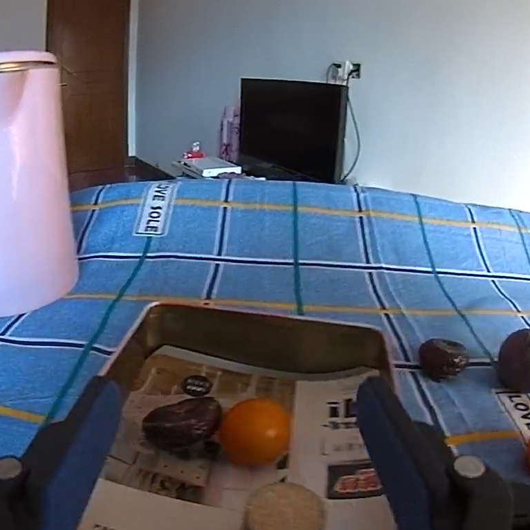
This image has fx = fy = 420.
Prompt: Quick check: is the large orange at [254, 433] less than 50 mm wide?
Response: yep

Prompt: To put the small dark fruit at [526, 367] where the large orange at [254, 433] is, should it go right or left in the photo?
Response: left

